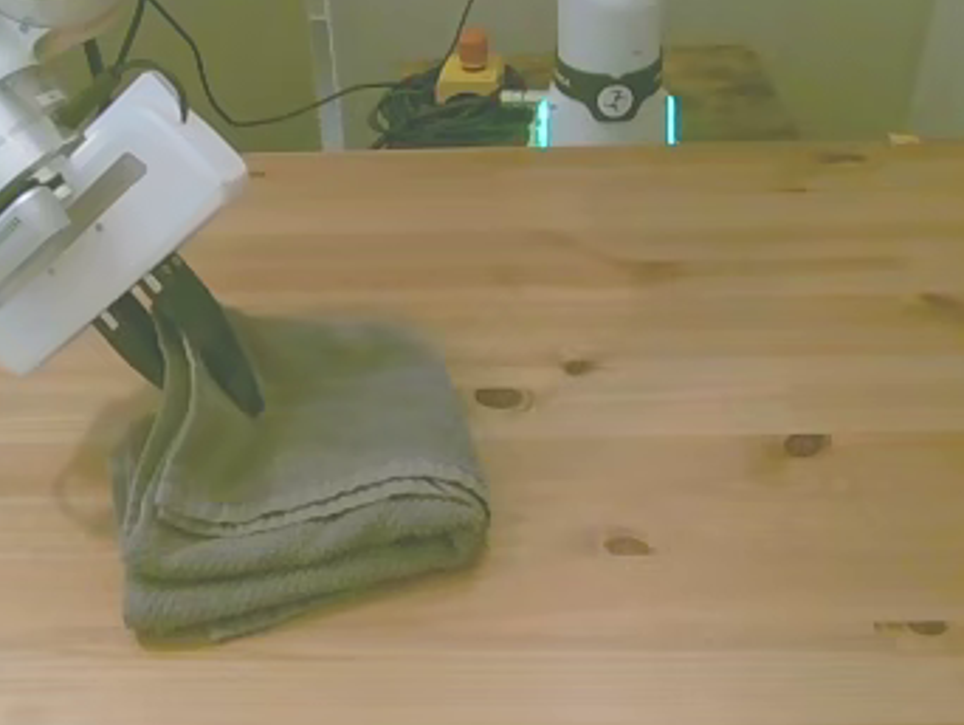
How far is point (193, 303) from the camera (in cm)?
62.0
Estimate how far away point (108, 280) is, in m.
0.610
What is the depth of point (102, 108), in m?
0.592
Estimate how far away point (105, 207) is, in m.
0.595
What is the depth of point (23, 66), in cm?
60.1
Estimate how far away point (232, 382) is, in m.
0.622
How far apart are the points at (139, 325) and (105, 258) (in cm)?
4.7
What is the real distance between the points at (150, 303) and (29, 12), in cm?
16.9
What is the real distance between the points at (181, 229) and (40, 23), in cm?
14.2
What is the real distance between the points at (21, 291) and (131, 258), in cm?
7.7
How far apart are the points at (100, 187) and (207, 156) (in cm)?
6.5
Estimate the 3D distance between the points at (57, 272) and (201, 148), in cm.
11.7
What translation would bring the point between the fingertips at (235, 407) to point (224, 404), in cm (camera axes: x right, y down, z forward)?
-0.8, 0.0, 0.7
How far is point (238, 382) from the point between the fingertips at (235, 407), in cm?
2.2
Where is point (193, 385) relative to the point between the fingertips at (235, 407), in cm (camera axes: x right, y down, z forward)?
-2.4, -1.3, -0.3
